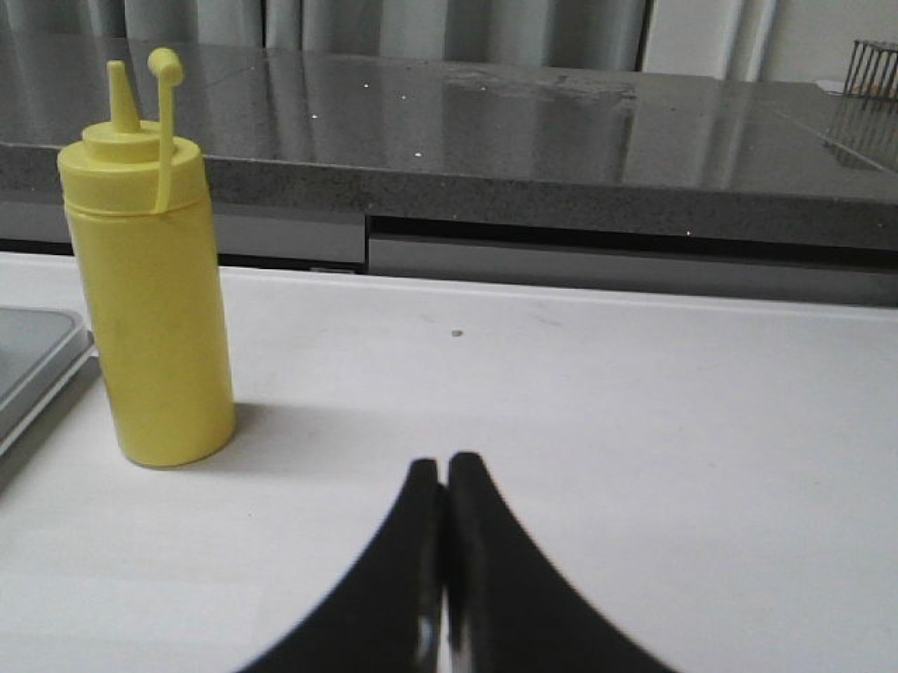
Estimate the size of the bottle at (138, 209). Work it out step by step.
True size ~ 19.9 cm
Endpoints: (114, 62), (181, 465)
Size in pixels = sqrt((181 - 114)**2 + (465 - 62)**2) = 409 px
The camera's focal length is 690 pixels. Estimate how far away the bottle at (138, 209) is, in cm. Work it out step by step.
Distance from the camera = focal length * true size / size in pixels = 690 * 19.9 / 409 = 33.6 cm
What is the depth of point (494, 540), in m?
0.085
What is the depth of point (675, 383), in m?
0.469
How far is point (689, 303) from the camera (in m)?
0.576
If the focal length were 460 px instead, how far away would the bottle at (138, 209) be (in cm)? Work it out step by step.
Distance from the camera = focal length * true size / size in pixels = 460 * 19.9 / 409 = 22.4 cm
